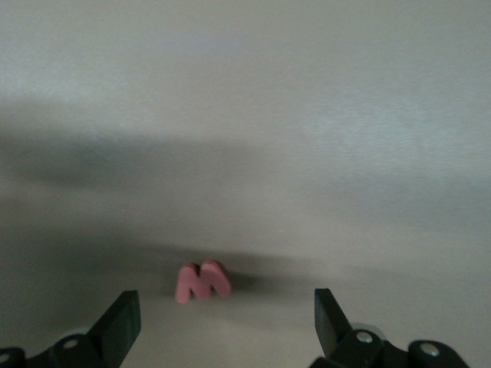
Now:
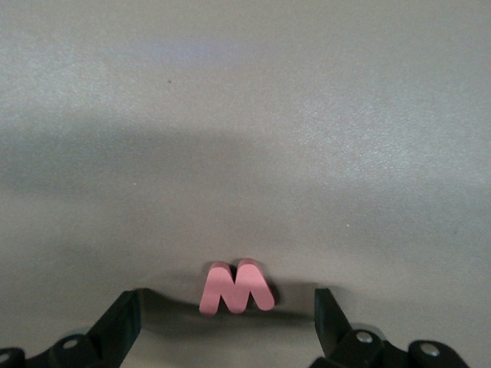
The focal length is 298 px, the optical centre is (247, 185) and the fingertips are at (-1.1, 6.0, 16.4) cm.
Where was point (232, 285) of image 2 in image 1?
[198, 280]
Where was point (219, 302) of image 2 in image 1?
[189, 292]
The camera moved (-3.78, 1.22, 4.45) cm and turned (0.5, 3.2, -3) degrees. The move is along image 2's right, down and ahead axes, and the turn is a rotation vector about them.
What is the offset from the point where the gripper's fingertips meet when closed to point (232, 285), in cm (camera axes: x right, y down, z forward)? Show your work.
Same point in image 1: (198, 280)
Lens distortion: small
Without the rotation = (198, 280) rotated by (-0.5, -3.2, 3) degrees = (176, 281)
Shift in x = 176 − 232 = -56 px
Pixels from centre = 176 − 247 = -71 px
Depth = (focal length × move right − pixels from centre × move ahead) ÷ shift = (298 × (-3.78) − (-71) × 4.45) ÷ (-56) = (-1126.44 − (-315.95)) ÷ (-56) = -810.49 ÷ (-56) = 14.5 cm
Right of the camera = (x − centre x) × depth ÷ focal length = (232 − 247) × 14.5 ÷ 298 = -0.7 cm
Down from the camera = (y − centre y) × depth ÷ focal length = (285 − 185) × 14.5 ÷ 298 = 4.9 cm
From the fingertips = (right, down, depth) − fingertips = (-0.7, 4.9, 14.5) − (-1.1, 6.0, 16.4) = (0.4, -1.1, -1.9) cm
Is that point where the fingertips would close? maybe
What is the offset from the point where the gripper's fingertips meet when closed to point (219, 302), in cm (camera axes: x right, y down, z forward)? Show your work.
Same point in image 1: (189, 292)
Lens distortion: small
Without the rotation = (189, 292) rotated by (-0.5, -3.2, 3) degrees = (166, 293)
Shift in x = 166 − 219 = -53 px
Pixels from centre = 166 − 247 = -81 px
Depth = (focal length × move right − pixels from centre × move ahead) ÷ shift = (298 × (-3.78) − (-81) × 4.45) ÷ (-53) = (-1126.44 − (-360.45)) ÷ (-53) = -765.99 ÷ (-53) = 14.5 cm
Right of the camera = (x − centre x) × depth ÷ focal length = (219 − 247) × 14.5 ÷ 298 = -1.4 cm
Down from the camera = (y − centre y) × depth ÷ focal length = (302 − 185) × 14.5 ÷ 298 = 5.7 cm
From the fingertips = (right, down, depth) − fingertips = (-1.4, 5.7, 14.5) − (-1.1, 6.0, 16.4) = (-0.3, -0.3, -1.9) cm
Is that point where the fingertips would close? yes
